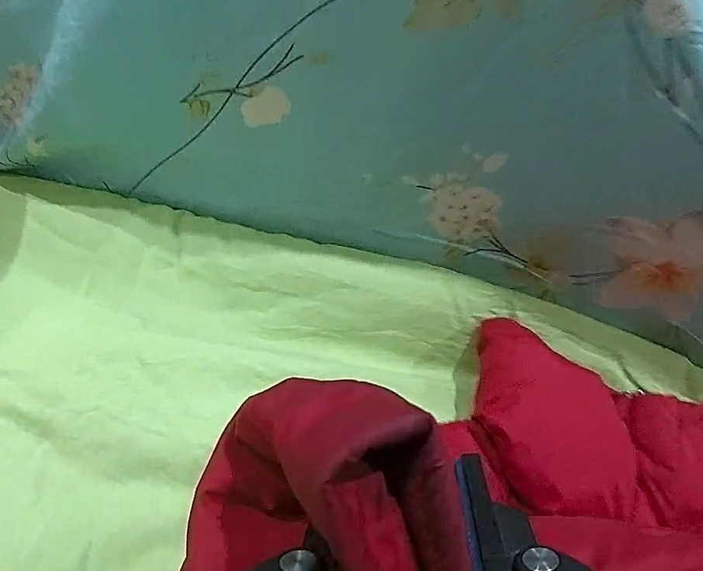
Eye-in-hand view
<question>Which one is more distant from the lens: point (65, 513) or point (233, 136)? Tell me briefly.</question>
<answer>Probably point (233, 136).</answer>
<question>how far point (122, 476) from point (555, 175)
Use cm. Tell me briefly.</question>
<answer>Around 30.2 centimeters.</answer>
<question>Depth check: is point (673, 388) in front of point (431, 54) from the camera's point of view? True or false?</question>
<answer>False.</answer>
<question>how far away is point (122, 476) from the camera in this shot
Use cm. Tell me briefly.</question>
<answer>Roughly 22.8 centimeters from the viewpoint.</answer>
